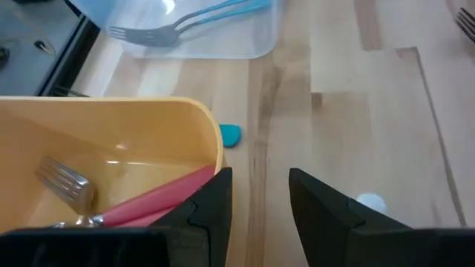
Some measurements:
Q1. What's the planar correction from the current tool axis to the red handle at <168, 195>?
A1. left: 6.1 centimetres, down: 4.4 centimetres

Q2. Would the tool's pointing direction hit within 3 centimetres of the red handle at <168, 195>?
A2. no

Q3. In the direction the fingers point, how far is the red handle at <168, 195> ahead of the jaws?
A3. approximately 5.0 centimetres

